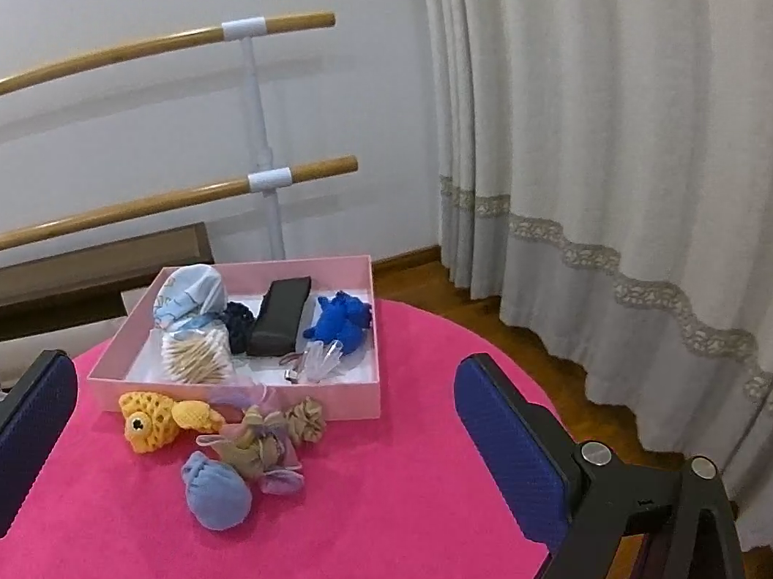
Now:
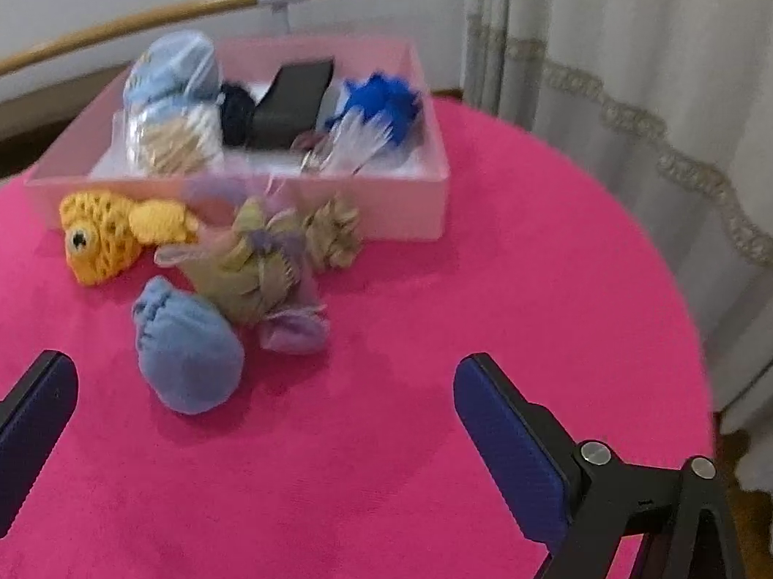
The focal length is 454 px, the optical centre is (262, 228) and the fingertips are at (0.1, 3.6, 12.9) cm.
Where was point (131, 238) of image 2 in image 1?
[173, 425]
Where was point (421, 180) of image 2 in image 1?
[364, 383]
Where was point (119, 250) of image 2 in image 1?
[165, 432]
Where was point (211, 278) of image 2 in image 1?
[231, 452]
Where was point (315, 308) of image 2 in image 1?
[294, 467]
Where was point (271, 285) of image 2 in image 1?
[267, 455]
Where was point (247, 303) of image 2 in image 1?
[253, 467]
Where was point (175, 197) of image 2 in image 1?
[202, 399]
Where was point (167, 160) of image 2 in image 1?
[192, 368]
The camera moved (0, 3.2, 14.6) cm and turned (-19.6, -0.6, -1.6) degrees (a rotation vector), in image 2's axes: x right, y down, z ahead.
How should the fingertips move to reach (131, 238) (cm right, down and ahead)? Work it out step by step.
Match in image 1: (173, 425)
Lens distortion: too large to triangulate
Depth by eye ≈ 25.9 cm
Right of the camera ≈ -7.7 cm
Down from the camera ≈ 0.6 cm
From the fingertips = (right, down, depth) − fingertips = (-7.7, 0.6, 25.9) − (0.1, 3.6, 12.9) = (-7.8, -3.0, 13.0) cm
Is that point where the fingertips would close? no
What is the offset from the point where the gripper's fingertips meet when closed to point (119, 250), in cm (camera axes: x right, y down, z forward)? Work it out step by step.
Match in image 1: (165, 432)
Lens distortion: too large to triangulate
Depth by eye ≈ 25.7 cm
Right of the camera ≈ -8.4 cm
Down from the camera ≈ 1.3 cm
From the fingertips = (right, down, depth) − fingertips = (-8.4, 1.3, 25.7) − (0.1, 3.6, 12.9) = (-8.5, -2.3, 12.8) cm
Is that point where the fingertips would close? no
